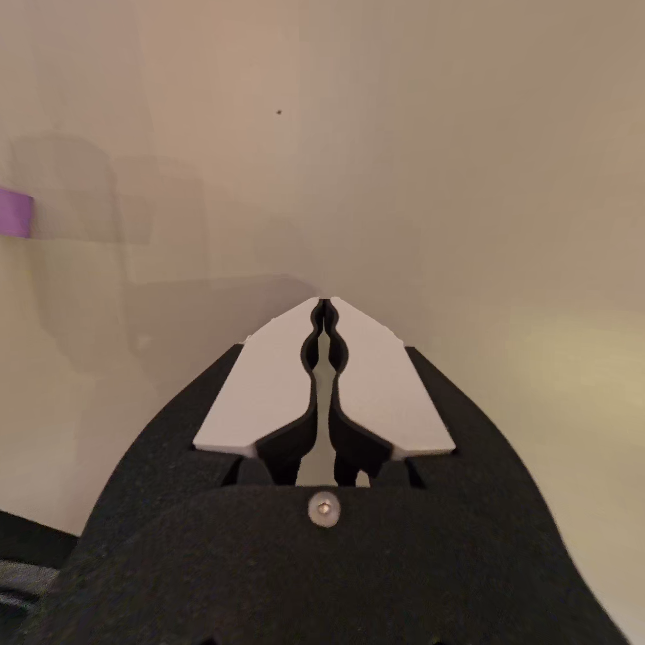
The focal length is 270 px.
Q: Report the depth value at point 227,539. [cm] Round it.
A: approx. 5 cm
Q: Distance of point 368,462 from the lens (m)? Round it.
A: approx. 0.07 m
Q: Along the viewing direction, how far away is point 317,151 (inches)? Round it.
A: approx. 6 in
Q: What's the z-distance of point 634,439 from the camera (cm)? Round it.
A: approx. 15 cm
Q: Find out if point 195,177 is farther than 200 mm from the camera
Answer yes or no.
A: no
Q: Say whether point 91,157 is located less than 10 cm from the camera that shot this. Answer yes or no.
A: no
